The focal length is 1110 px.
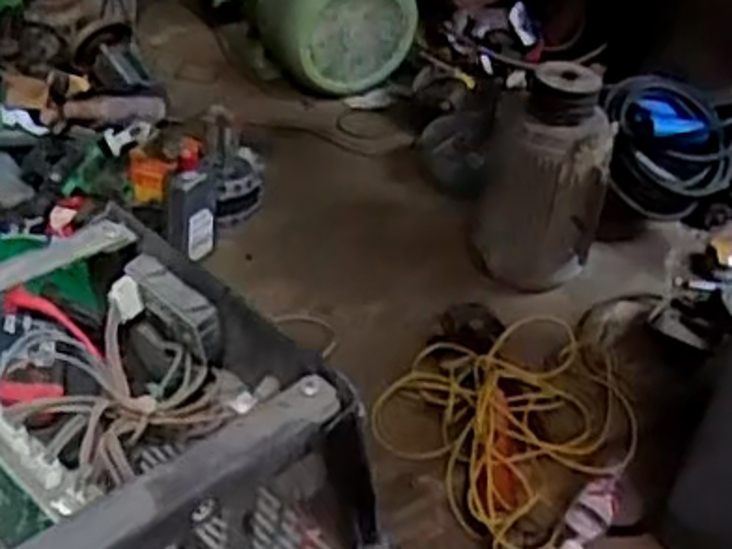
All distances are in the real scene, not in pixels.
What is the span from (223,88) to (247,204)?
0.795 feet

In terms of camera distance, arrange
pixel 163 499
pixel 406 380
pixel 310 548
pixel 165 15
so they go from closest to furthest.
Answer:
1. pixel 163 499
2. pixel 310 548
3. pixel 406 380
4. pixel 165 15

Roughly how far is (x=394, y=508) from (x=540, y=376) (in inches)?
11.26

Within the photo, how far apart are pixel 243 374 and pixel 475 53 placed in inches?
54.93

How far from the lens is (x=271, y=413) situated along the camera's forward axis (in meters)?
0.346

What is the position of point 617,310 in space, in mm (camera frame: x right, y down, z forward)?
(373, 52, 1674)

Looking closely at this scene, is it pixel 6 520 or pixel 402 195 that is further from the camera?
pixel 402 195

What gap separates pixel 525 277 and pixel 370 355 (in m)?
0.259

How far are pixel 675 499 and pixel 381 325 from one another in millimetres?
460

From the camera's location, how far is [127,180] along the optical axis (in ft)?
5.193

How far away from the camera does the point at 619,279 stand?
1698 mm

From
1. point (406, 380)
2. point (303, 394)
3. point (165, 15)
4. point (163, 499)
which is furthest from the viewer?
point (165, 15)

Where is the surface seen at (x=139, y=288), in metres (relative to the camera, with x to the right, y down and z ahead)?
(-0.083, 0.005, 0.407)

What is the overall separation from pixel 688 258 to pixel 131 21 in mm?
941

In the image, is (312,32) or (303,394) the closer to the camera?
(303,394)

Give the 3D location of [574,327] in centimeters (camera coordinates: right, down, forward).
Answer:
(30.2, 7.6, 163.5)

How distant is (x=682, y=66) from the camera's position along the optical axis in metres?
1.664

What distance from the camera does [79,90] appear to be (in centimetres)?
162.0

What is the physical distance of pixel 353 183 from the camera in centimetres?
174.0

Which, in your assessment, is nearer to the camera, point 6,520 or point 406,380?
point 6,520

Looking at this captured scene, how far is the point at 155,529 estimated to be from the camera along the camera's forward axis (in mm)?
309

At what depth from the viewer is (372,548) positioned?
401mm

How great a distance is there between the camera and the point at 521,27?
167.9cm
